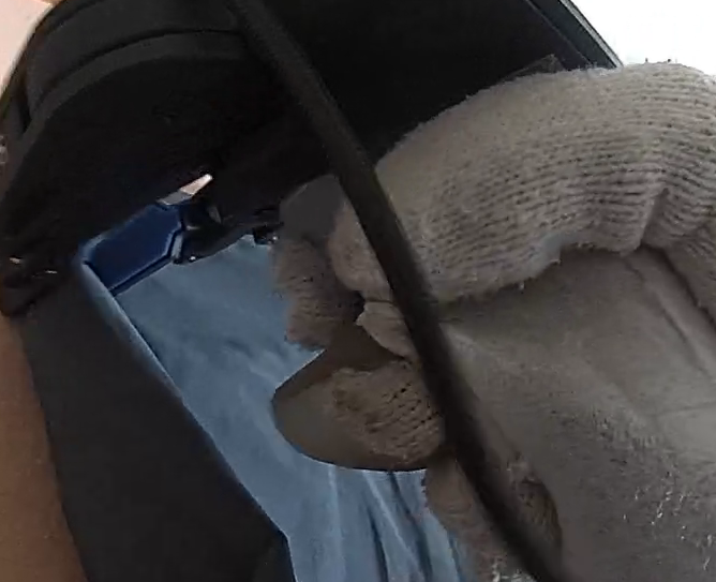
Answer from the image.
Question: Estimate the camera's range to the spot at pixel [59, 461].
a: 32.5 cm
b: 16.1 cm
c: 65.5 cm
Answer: b

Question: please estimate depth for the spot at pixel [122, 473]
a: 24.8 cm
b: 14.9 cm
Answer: b

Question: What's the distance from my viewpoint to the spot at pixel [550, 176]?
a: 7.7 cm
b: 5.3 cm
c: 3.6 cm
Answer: a

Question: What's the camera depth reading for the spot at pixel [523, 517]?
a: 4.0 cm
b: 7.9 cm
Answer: b

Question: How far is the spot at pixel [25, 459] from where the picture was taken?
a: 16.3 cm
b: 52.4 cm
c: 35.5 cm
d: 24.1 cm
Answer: a

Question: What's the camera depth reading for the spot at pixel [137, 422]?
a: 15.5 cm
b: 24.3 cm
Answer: a

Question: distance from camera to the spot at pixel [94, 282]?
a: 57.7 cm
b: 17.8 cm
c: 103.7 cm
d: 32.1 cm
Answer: b

